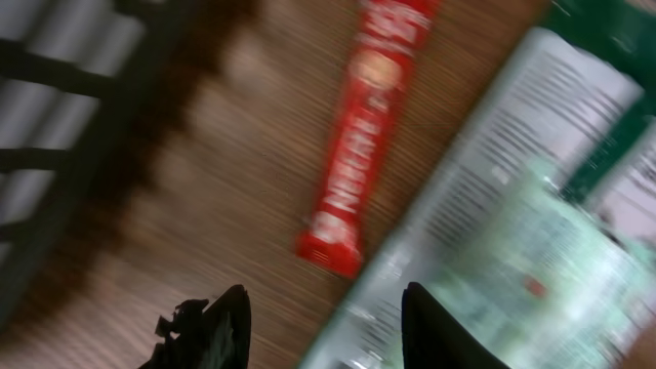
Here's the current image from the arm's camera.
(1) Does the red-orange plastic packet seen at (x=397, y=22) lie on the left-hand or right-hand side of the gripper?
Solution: Right
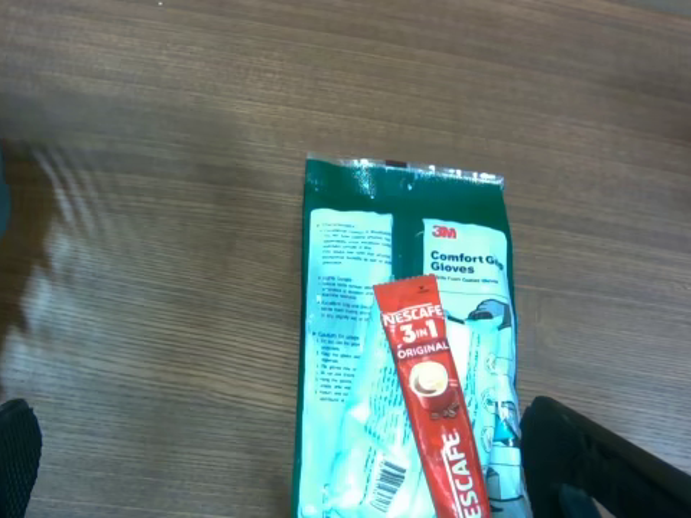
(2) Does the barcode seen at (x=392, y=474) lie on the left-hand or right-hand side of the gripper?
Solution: Right
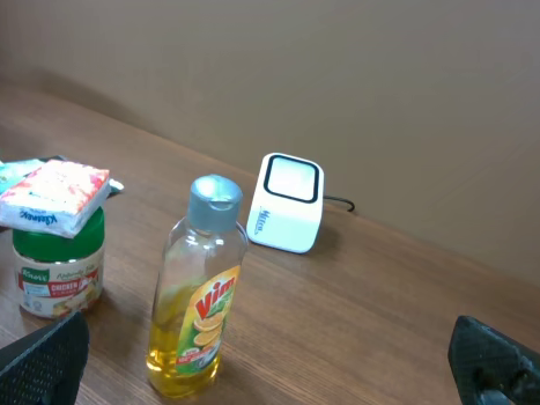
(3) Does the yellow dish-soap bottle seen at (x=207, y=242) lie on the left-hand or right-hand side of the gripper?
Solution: Left
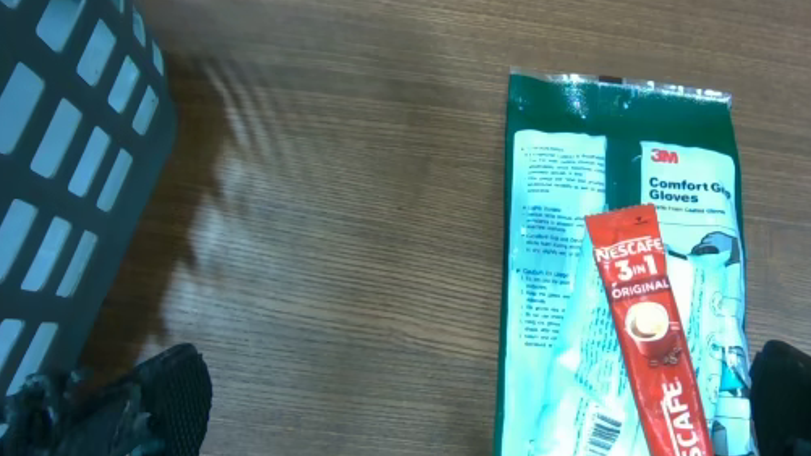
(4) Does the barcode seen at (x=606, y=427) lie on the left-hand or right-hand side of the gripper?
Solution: Right
